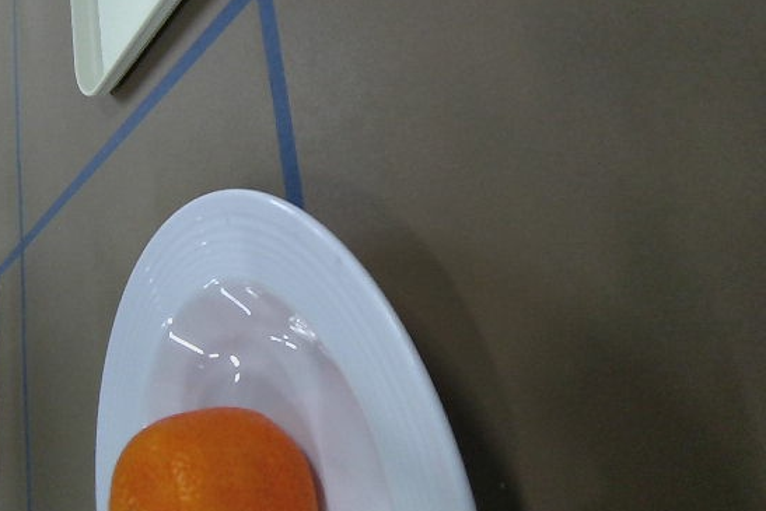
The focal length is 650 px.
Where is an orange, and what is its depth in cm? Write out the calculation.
Pixel: (213, 487)
Edges: (112, 486), (315, 486)
Apparent size = 315 − 112 = 203 px
Actual size ≈ 6.4 cm
Distance from the camera = focal length × actual size / apparent size = 650 × 6.4 / 203 = 20.5 cm
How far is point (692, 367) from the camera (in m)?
0.132
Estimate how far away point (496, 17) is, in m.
0.174
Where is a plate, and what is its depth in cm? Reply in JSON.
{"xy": [248, 307], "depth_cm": 22.2}
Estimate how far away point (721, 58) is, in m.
0.130
